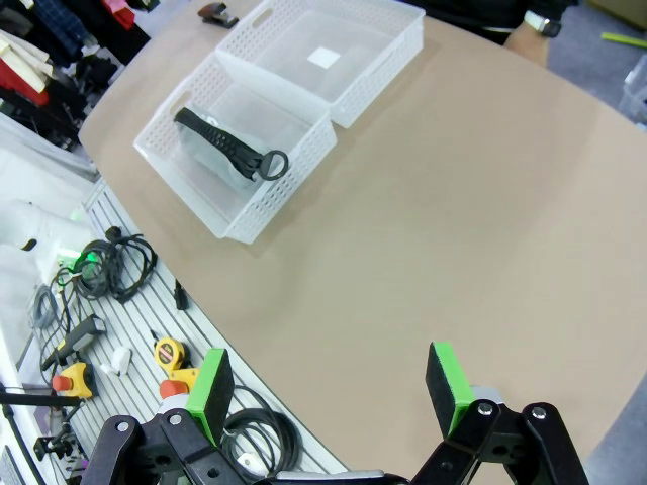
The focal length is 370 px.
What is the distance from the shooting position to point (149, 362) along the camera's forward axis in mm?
678

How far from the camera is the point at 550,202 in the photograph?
0.39 meters

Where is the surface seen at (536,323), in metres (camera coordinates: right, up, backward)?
(0.239, -0.084, -0.361)

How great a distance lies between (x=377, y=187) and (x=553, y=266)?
0.24 m

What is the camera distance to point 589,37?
129.6cm

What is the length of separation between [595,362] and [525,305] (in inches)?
4.53

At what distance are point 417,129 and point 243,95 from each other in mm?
312

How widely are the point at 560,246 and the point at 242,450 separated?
57.1 centimetres

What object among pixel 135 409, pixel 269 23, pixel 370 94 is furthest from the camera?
pixel 135 409

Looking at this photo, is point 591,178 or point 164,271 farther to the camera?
point 164,271

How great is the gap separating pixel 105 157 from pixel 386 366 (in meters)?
0.71

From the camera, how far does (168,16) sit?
7.956 feet

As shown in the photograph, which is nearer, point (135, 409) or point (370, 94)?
point (370, 94)

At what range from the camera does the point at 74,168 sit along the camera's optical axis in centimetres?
202.4

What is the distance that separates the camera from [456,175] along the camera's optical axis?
0.44m

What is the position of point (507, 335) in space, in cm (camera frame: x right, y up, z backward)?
(20.6, -9.7, -36.9)

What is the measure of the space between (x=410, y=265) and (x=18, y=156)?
210.1cm

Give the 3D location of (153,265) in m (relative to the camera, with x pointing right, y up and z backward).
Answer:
(-0.368, -0.034, -0.736)

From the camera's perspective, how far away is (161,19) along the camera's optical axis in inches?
96.33

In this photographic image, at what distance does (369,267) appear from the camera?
1.455 ft

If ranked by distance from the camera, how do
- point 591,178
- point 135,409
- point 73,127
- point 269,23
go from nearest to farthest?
1. point 591,178
2. point 269,23
3. point 135,409
4. point 73,127

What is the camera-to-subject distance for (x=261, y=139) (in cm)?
54.9

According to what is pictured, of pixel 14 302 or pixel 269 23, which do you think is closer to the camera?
pixel 269 23
